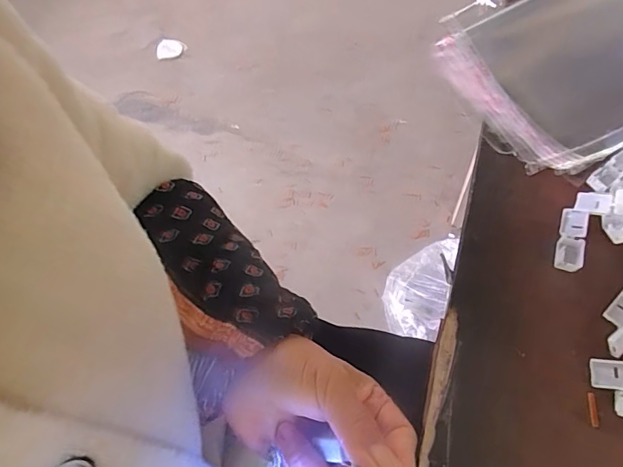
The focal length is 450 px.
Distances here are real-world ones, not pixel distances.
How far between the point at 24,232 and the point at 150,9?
1.754 m

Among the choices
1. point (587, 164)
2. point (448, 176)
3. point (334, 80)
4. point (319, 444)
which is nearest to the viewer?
point (319, 444)

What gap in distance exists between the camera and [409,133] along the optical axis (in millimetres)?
1312

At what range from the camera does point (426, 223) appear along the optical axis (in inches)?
45.71

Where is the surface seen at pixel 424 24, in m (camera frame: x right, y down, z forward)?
(0.363, -0.658, 1.403)

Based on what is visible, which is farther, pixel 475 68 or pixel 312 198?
pixel 312 198

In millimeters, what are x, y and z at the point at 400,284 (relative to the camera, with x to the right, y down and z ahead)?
(209, 117, 1010)

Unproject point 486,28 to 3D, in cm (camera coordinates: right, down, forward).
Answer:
(18.1, -21.0, 44.7)

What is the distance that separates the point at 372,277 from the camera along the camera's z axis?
3.671 ft

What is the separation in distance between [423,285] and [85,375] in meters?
0.836

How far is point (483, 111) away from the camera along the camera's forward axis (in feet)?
1.367

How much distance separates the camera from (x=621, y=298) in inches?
12.20

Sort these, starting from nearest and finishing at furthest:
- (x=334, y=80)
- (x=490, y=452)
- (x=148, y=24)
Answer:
(x=490, y=452)
(x=334, y=80)
(x=148, y=24)

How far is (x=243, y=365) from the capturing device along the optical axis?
26.1 centimetres

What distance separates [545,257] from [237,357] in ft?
0.816

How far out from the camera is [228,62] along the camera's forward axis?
59.25 inches

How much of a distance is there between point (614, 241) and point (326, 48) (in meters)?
1.358

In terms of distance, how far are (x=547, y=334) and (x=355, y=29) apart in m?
1.433

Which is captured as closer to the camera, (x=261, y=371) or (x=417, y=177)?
(x=261, y=371)

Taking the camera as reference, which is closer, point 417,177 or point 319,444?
point 319,444

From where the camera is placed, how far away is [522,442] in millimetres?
287

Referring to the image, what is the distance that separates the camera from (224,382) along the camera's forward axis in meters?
0.263

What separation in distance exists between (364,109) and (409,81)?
6.52 inches
